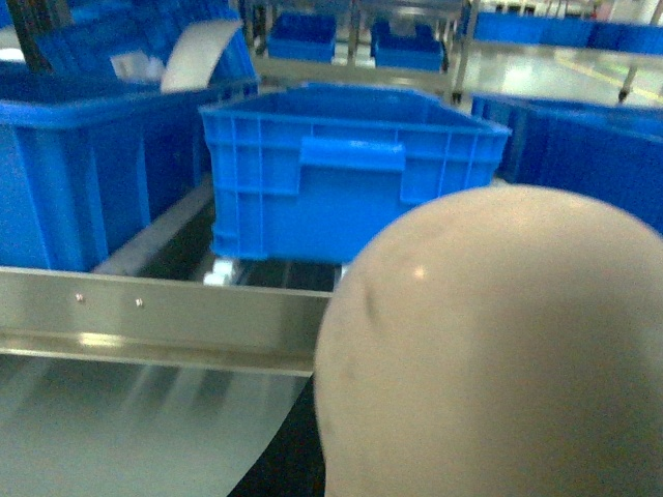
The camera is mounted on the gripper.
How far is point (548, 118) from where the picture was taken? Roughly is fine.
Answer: The camera is 77 centimetres from point (548, 118).
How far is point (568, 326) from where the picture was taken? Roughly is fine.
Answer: The camera is 6 centimetres from point (568, 326).
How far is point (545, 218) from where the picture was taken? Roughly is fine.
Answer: The camera is 7 centimetres from point (545, 218).
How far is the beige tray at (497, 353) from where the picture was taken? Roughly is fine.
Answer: The camera is 6 centimetres from the beige tray at (497, 353).
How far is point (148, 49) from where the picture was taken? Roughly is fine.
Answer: The camera is 83 centimetres from point (148, 49).
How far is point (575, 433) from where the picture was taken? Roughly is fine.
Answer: The camera is 6 centimetres from point (575, 433).
